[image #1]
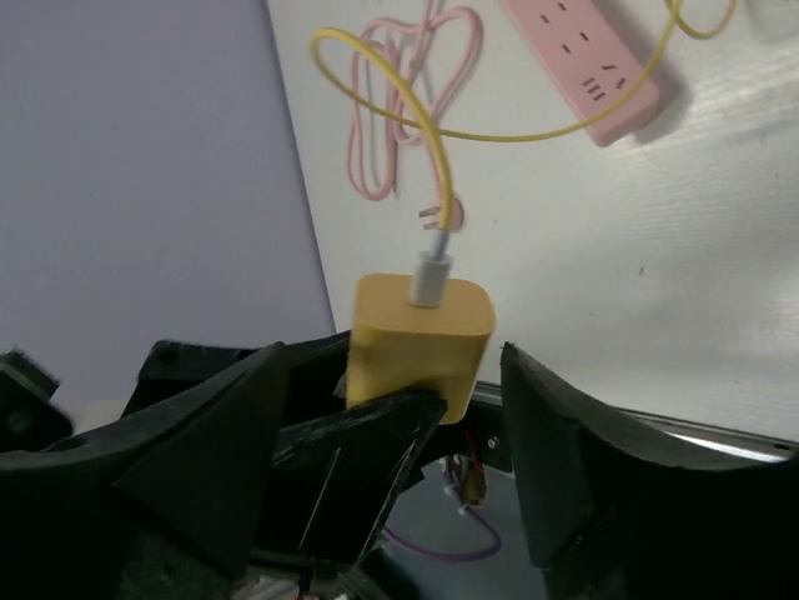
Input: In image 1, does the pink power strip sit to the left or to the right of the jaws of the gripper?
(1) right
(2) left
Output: (1)
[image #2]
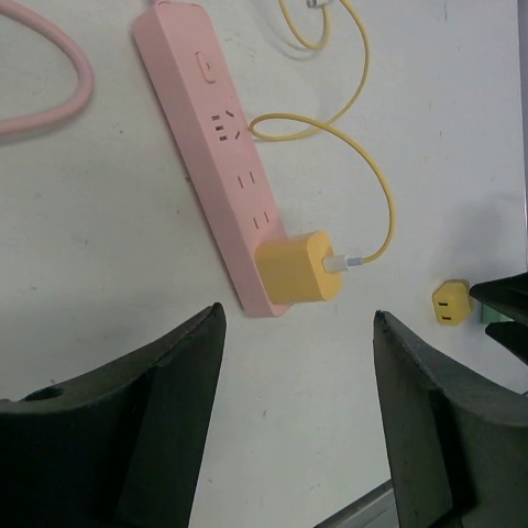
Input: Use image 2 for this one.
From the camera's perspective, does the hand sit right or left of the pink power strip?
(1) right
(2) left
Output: (1)
